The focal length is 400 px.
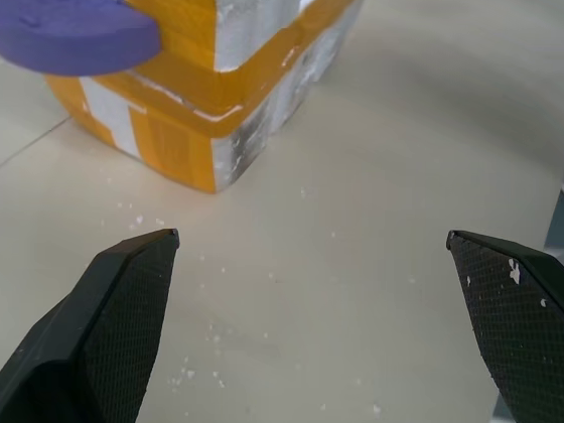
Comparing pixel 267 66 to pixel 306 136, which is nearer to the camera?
pixel 267 66

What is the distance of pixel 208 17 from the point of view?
167 mm

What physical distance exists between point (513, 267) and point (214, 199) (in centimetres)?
24.9

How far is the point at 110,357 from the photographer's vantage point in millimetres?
64

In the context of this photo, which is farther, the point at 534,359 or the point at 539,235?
the point at 539,235

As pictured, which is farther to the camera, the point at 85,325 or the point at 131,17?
the point at 131,17

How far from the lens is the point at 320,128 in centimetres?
35.4

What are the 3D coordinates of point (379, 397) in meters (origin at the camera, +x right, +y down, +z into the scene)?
(0.059, 0.113, 0.241)

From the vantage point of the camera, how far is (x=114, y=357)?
0.214ft

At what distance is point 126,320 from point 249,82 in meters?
0.18

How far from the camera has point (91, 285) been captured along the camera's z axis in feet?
0.22

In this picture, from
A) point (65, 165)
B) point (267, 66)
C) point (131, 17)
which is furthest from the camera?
point (65, 165)

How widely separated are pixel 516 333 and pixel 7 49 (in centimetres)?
21.3

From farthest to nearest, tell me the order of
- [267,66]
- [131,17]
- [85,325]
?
[267,66] → [131,17] → [85,325]

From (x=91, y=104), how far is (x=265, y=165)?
0.14m

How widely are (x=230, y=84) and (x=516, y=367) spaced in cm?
17.6

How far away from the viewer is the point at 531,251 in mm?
80

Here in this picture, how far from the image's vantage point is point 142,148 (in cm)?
28.6

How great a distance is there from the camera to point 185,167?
283 millimetres

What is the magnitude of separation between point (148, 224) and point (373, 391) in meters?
0.19

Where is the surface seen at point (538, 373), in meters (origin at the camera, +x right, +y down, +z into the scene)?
(0.044, 0.028, 0.069)

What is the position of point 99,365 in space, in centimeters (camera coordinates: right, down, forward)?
(-2.8, 2.4, 6.1)

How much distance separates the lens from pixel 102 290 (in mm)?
66
